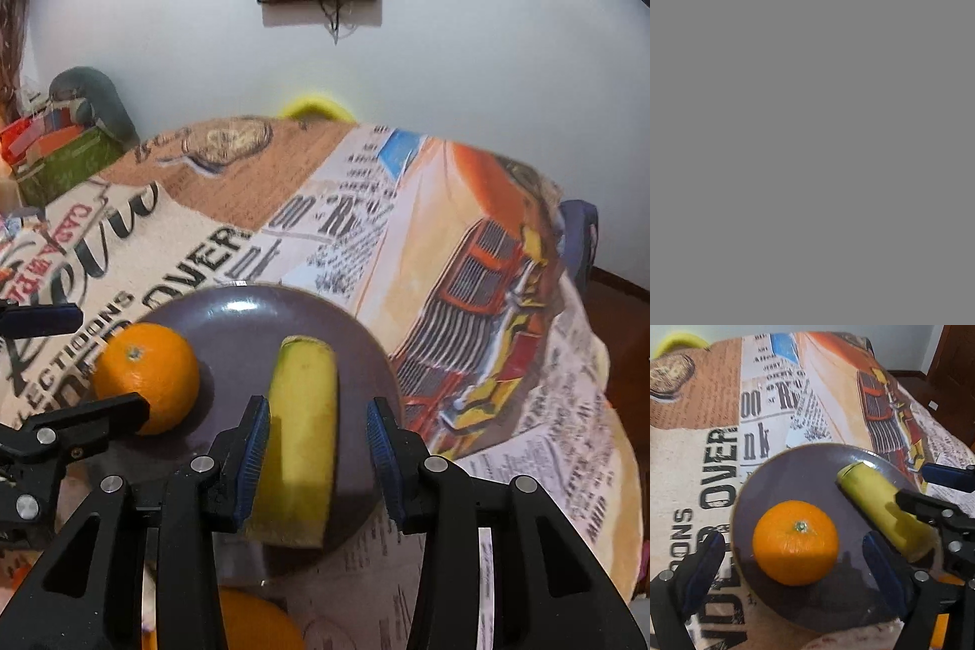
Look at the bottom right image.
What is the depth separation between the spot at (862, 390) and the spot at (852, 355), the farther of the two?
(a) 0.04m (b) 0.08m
(a)
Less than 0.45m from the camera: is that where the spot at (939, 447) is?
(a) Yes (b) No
(a)
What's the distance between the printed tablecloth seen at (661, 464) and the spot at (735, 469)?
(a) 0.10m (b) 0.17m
(a)
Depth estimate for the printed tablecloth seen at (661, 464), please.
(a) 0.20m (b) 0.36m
(a)
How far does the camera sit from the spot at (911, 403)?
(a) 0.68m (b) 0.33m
(b)
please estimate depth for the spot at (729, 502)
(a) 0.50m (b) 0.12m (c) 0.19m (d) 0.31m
(c)
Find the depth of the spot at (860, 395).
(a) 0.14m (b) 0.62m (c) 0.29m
(c)
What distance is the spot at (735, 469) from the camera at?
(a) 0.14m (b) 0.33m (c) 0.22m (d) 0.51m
(c)
